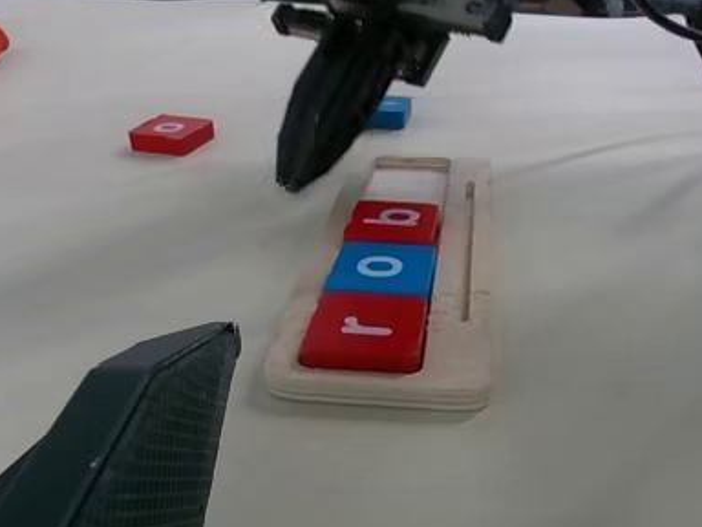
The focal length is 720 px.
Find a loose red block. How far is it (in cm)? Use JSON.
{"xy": [170, 134], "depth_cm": 35.1}
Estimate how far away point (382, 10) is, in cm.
26.1
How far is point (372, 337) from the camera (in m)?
0.201
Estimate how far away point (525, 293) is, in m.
0.239
